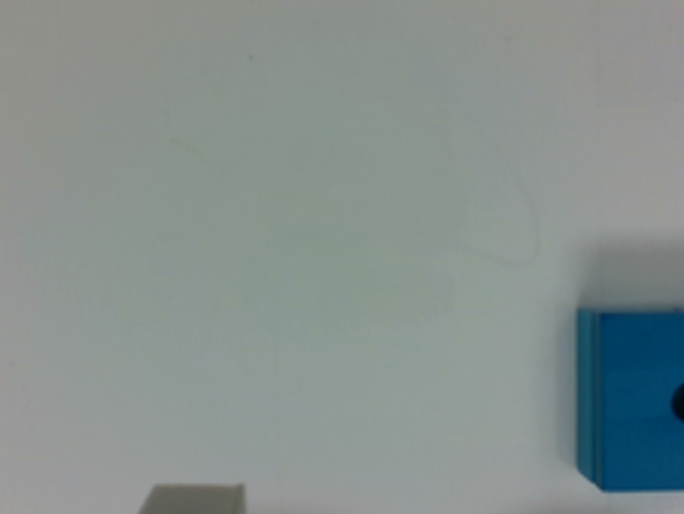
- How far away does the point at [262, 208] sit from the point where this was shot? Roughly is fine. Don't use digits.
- Thirty-eight centimetres.
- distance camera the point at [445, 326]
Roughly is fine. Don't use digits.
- Thirty-eight centimetres.
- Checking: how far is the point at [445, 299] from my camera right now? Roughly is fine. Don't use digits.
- Thirty-eight centimetres.
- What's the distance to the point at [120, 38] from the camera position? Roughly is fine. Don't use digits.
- Thirty-seven centimetres.
